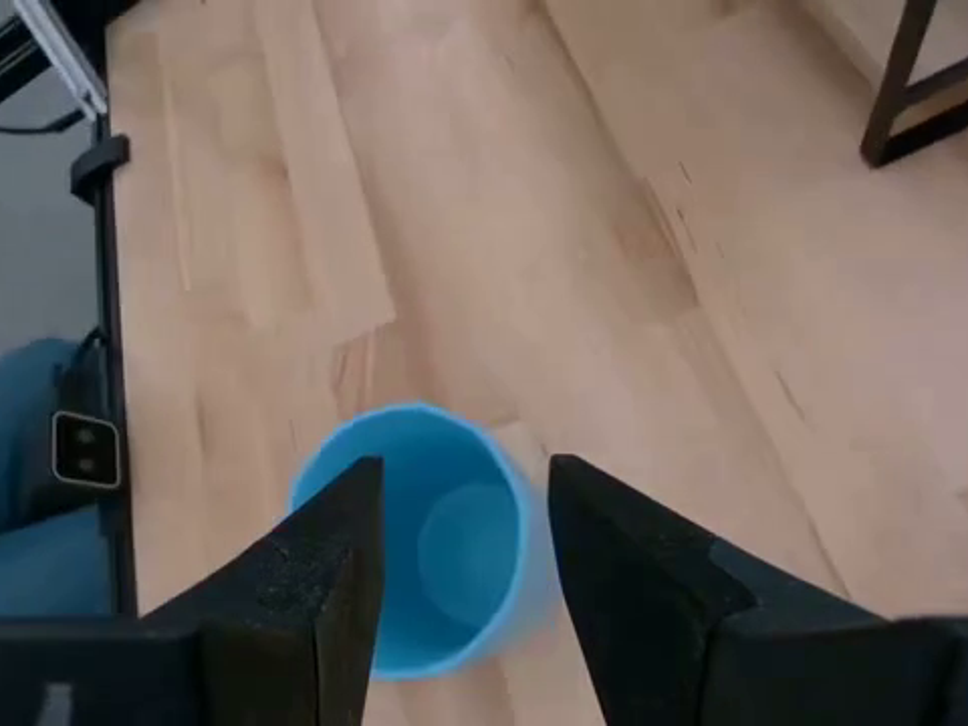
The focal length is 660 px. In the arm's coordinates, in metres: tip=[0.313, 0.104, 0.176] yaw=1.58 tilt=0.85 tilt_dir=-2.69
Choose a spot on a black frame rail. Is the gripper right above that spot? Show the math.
Black frame rail: pixel (890, 144)
Going straight down, the gripper lands at: (642, 569)
Offset right in the picture ≈ 0.122 m
Offset up in the picture ≈ 0.163 m
Picture right, in the arm's axes = (cos(yaw), sin(yaw)) = (cos(1.58), sin(1.58)) = (-0.009, 1.000)
Picture up, in the arm's axes = (-sin(yaw), cos(yaw)) = (-1.000, -0.009)
Move = offset right * picture right + offset up * picture up = 0.122 * (-0.009, 1.000) + 0.163 * (-1.000, -0.009) = (-0.164, 0.121) m
New position = tip + move = (0.313, 0.104) + (-0.164, 0.121) = (0.149, 0.225) m
Length of the move = sqrt((-0.164)^2 + 0.121^2) = 0.204 m
Lined up (within 0.02 m)? 0.204 >= 0.02, so no
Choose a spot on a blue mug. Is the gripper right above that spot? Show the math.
Blue mug: pixel (468, 593)
Going straight down, the gripper lands at: (642, 569)
Offset right in the picture ≈ -0.073 m
Offset up in the picture ≈ -0.008 m
Picture right, in the arm's axes = (cos(yaw), sin(yaw)) = (cos(1.58), sin(1.58)) = (-0.009, 1.000)
Picture up, in the arm's axes = (-sin(yaw), cos(yaw)) = (-1.000, -0.009)
Move = offset right * picture right + offset up * picture up = -0.073 * (-0.009, 1.000) + (-0.008) * (-1.000, -0.009) = (0.009, -0.073) m
New position = tip + move = (0.313, 0.104) + (0.009, -0.073) = (0.322, 0.031) m
Length of the move = sqrt(0.009^2 + (-0.073)^2) = 0.074 m
Lined up (within 0.02 m)? 0.074 >= 0.02, so no
